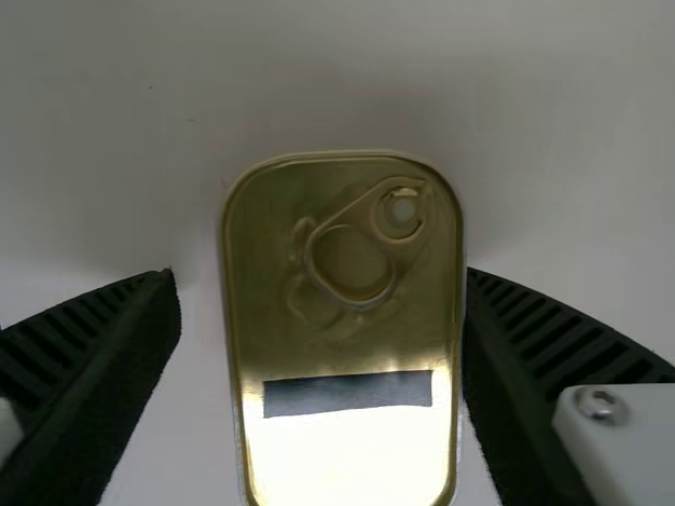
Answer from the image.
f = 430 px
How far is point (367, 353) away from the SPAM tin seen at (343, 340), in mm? My estimate is 7 mm.
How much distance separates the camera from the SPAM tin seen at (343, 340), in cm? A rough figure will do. The SPAM tin seen at (343, 340) sits about 10 cm away.
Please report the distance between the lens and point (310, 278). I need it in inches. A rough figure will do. That's 4 in.
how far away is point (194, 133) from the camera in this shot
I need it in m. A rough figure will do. I'd say 0.14 m.
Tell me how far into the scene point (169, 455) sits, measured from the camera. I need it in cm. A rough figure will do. I'd say 16 cm.
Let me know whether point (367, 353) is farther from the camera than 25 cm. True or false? false
